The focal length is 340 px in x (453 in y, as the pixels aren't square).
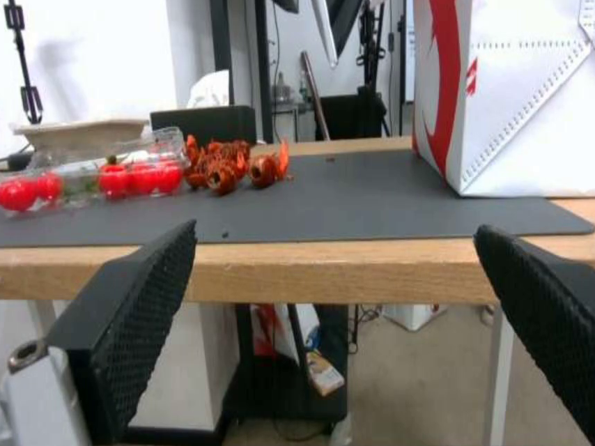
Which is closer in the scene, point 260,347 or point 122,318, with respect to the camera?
point 122,318

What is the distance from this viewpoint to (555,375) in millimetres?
83

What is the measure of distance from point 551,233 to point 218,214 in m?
0.260

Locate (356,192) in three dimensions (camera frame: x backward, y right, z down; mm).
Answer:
(-342, 61, -23)

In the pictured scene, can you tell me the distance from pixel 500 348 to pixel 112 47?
1.137 metres

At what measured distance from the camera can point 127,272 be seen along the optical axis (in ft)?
0.292

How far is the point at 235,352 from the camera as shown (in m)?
1.293

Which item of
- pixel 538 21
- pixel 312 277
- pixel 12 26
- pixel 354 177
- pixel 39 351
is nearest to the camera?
pixel 39 351

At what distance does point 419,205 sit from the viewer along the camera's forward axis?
289mm

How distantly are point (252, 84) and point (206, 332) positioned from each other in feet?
2.324

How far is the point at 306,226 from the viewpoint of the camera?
10.60 inches

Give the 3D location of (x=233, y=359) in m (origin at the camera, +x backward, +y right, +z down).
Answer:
(-1.270, -0.235, 0.381)

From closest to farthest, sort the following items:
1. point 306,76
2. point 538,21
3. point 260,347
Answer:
point 538,21
point 260,347
point 306,76

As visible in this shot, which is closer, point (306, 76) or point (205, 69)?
point (205, 69)

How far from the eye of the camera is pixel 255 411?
1.133 metres

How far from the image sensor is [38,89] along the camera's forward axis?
0.956m

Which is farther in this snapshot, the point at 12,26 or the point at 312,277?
the point at 12,26

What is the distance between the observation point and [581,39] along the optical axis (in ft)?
0.827

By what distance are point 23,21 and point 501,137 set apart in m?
1.058

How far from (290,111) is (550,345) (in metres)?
1.868

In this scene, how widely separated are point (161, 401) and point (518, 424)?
1148 mm

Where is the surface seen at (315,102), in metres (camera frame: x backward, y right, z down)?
(-2.520, 0.137, -0.676)

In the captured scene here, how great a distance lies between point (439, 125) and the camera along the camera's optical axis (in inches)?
13.36
